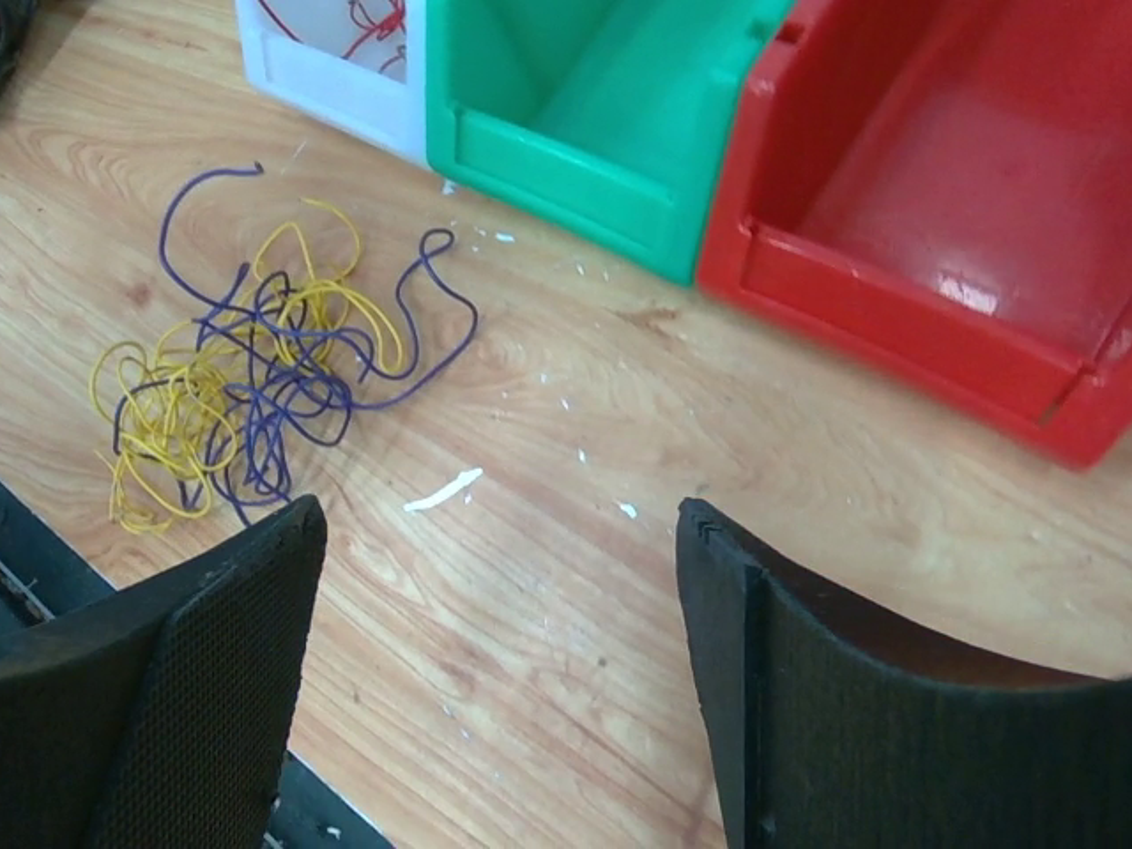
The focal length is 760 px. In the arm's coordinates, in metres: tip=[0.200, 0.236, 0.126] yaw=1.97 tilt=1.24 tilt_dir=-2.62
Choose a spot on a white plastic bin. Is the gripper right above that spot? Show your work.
White plastic bin: pixel (359, 92)
Spot straight below the gripper: (634, 594)
Error right in the image ≈ -0.093 m
Error up in the image ≈ 0.199 m
Image right, in the arm's axes = (cos(yaw), sin(yaw)) = (cos(1.97), sin(1.97)) = (-0.389, 0.921)
Image up, in the arm's axes = (-sin(yaw), cos(yaw)) = (-0.921, -0.389)
Move = error right * image right + error up * image up = -0.093 * (-0.389, 0.921) + 0.199 * (-0.921, -0.389) = (-0.147, -0.163) m
Goal = tip + move = (0.200, 0.236) + (-0.147, -0.163) = (0.053, 0.073) m
Length of the move = sqrt((-0.147)^2 + (-0.163)^2) = 0.219 m
Lined up (within 0.02 m)? 0.219 >= 0.02, so no
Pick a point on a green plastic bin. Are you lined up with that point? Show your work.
Green plastic bin: pixel (584, 89)
Spot straight below the gripper: (634, 594)
Error right in the image ≈ -0.009 m
Error up in the image ≈ 0.206 m
Image right, in the arm's axes = (cos(yaw), sin(yaw)) = (cos(1.97), sin(1.97)) = (-0.389, 0.921)
Image up, in the arm's axes = (-sin(yaw), cos(yaw)) = (-0.921, -0.389)
Move = error right * image right + error up * image up = -0.009 * (-0.389, 0.921) + 0.206 * (-0.921, -0.389) = (-0.186, -0.088) m
Goal = tip + move = (0.200, 0.236) + (-0.186, -0.088) = (0.014, 0.148) m
Length of the move = sqrt((-0.186)^2 + (-0.088)^2) = 0.206 m
Lined up (within 0.02 m)? 0.206 >= 0.02, so no
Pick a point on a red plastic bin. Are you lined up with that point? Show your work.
Red plastic bin: pixel (1000, 211)
Spot straight below the gripper: (634, 594)
Error right in the image ≈ 0.128 m
Error up in the image ≈ 0.114 m
Image right, in the arm's axes = (cos(yaw), sin(yaw)) = (cos(1.97), sin(1.97)) = (-0.389, 0.921)
Image up, in the arm's axes = (-sin(yaw), cos(yaw)) = (-0.921, -0.389)
Move = error right * image right + error up * image up = 0.128 * (-0.389, 0.921) + 0.114 * (-0.921, -0.389) = (-0.155, 0.074) m
Goal = tip + move = (0.200, 0.236) + (-0.155, 0.074) = (0.045, 0.310) m
Length of the move = sqrt((-0.155)^2 + 0.074^2) = 0.172 m
Lined up (within 0.02 m)? 0.172 >= 0.02, so no
